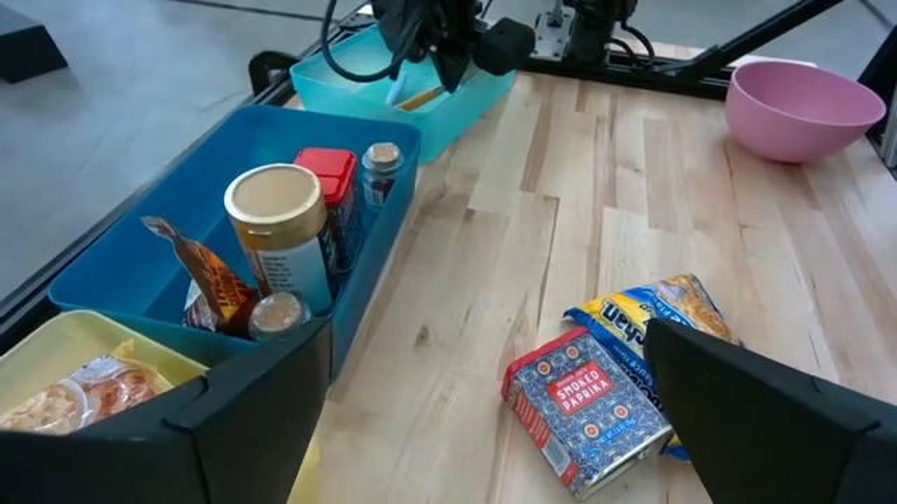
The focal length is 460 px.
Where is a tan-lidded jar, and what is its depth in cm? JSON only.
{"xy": [272, 196], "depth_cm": 28.7}
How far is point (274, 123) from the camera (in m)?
0.453
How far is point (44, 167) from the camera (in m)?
1.990
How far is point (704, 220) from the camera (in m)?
0.450
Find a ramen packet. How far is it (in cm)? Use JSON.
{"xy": [614, 315], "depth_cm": 32.7}
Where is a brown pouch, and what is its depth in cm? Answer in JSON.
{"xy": [222, 300], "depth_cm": 28.2}
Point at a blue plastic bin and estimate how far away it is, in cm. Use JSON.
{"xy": [126, 280], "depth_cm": 33.6}
